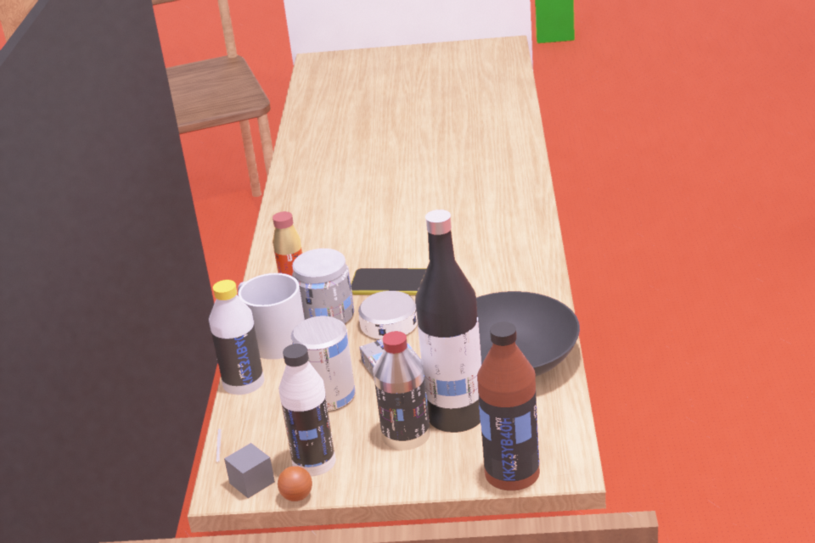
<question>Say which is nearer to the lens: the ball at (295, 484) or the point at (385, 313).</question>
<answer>The ball at (295, 484), by the look of it.</answer>
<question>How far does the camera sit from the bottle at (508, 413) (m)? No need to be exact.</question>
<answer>Roughly 1.5m.</answer>
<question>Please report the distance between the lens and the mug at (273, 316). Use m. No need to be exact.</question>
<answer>It's about 1.8m away.</answer>
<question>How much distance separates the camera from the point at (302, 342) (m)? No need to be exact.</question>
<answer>Maybe 1.6m.</answer>
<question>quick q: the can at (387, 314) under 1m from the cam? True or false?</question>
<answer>False.</answer>
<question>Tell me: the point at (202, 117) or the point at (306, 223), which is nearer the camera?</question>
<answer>The point at (306, 223) sits closer.</answer>
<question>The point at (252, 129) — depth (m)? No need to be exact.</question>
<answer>4.3m, roughly.</answer>
